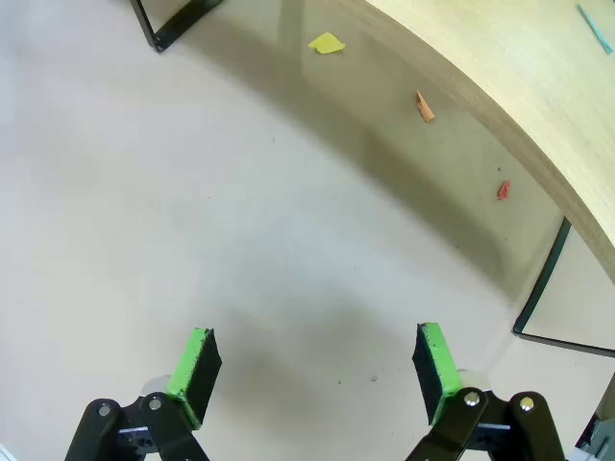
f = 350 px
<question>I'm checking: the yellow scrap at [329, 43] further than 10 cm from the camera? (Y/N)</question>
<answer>Y</answer>
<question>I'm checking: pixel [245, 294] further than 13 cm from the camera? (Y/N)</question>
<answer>Y</answer>
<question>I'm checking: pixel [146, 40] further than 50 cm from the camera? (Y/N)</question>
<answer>N</answer>
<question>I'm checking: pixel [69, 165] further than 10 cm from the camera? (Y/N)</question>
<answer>Y</answer>
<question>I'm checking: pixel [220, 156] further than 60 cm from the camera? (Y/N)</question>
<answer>N</answer>
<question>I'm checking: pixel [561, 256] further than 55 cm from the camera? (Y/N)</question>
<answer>N</answer>
